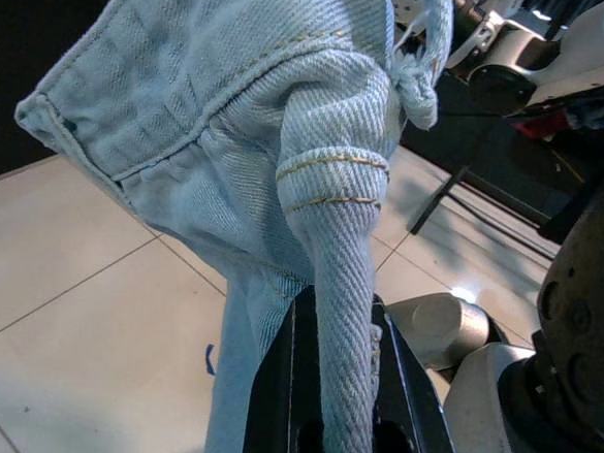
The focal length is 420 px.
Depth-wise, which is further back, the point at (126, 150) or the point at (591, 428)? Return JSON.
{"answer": "point at (591, 428)"}
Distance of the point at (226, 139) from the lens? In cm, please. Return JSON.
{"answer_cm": 10.5}
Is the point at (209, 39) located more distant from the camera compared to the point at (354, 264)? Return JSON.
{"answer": true}
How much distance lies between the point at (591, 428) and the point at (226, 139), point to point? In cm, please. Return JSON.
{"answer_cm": 28.7}
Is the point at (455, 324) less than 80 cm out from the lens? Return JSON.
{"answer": true}
